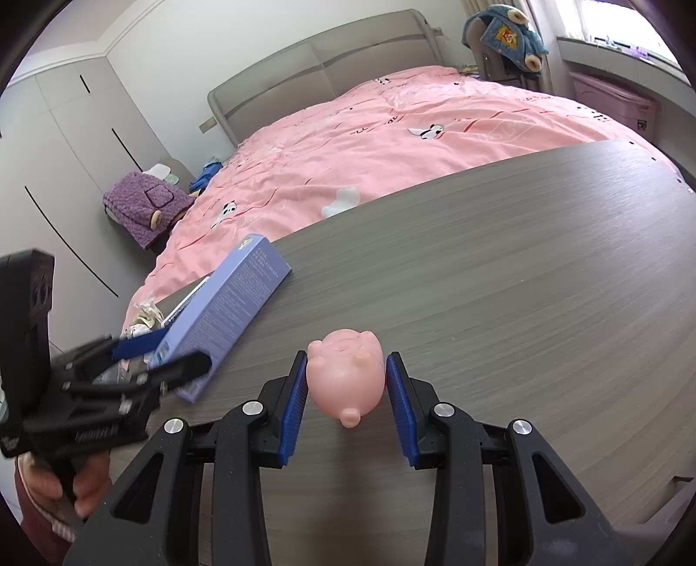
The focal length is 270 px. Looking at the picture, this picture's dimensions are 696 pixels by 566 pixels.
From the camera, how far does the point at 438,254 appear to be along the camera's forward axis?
0.18 metres

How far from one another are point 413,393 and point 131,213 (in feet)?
5.39

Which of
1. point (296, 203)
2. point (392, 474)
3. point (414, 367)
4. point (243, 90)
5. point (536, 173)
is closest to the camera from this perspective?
point (392, 474)

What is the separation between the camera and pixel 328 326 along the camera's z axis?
7.13 inches

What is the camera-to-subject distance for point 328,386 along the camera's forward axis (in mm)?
89

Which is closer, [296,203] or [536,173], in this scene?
[536,173]

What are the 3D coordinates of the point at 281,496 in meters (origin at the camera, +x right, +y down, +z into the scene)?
(-0.039, 0.116, 0.115)

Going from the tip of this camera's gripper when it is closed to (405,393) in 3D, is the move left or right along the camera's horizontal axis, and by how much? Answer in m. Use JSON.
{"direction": "right", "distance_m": 0.019}

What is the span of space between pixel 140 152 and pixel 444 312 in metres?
2.57

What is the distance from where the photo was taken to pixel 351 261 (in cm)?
21.4

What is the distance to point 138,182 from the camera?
3.648 ft

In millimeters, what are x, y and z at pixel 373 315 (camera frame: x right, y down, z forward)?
(16, 16, 172)

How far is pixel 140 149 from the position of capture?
4.944 ft

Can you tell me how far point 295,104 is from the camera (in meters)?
1.67

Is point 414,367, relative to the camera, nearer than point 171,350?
Yes

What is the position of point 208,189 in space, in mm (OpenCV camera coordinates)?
(-726, -527, 1173)

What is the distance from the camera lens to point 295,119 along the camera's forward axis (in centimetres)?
144.3

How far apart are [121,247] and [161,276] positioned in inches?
45.66

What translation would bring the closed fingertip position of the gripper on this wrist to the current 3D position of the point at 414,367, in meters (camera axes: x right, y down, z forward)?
(0.035, 0.005, 0.010)

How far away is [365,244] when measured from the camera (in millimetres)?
221

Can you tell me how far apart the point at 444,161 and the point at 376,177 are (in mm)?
117

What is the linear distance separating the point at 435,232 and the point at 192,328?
7.86 inches

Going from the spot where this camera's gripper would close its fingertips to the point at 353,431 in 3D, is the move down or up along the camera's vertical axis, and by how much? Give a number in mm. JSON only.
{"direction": "down", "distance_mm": 38}

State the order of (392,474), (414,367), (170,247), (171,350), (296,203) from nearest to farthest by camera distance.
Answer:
(392,474) → (414,367) → (171,350) → (296,203) → (170,247)

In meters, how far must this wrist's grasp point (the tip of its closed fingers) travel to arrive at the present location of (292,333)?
0.07

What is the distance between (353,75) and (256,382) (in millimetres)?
2199

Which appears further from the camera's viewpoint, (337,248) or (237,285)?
(337,248)
